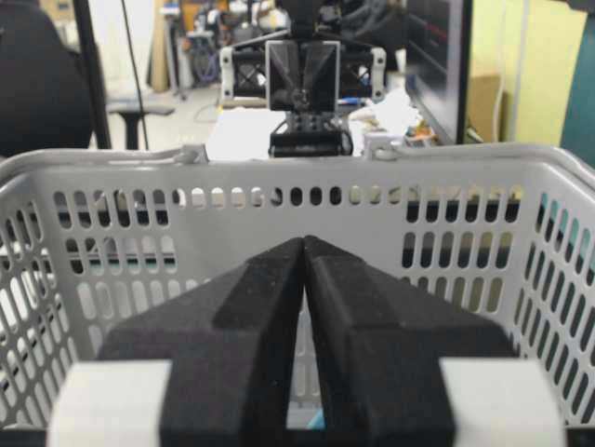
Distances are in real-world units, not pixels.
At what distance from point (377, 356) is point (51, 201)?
0.41m

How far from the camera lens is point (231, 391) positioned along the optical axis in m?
0.08

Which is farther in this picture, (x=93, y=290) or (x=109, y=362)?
(x=93, y=290)

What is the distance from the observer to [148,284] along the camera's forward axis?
0.47 m

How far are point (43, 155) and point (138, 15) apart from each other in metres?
3.69

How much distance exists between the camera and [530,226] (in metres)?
0.45

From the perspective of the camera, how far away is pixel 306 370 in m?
0.49

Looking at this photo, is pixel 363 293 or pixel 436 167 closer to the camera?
pixel 363 293

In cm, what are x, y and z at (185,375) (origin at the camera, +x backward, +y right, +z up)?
(-7.9, -1.4, -1.9)

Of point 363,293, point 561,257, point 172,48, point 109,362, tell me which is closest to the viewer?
point 109,362

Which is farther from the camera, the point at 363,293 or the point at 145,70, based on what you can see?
the point at 145,70

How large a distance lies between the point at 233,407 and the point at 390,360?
0.02 metres

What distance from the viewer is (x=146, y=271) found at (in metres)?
0.47

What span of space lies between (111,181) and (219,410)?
1.260ft

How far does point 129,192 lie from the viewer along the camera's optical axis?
43.9 cm

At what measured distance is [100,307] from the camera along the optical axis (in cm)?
48.6

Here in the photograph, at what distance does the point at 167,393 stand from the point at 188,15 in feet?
13.43

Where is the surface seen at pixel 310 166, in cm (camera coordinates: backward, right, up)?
(-43.2, 1.2, 4.7)

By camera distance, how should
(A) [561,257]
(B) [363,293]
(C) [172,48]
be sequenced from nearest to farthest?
1. (B) [363,293]
2. (A) [561,257]
3. (C) [172,48]

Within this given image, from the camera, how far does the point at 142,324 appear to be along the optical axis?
8.8 centimetres

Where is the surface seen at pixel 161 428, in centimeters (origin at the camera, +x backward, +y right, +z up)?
(-7.2, -1.6, -2.3)

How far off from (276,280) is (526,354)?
1.285ft

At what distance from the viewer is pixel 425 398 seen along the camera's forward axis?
0.254 ft
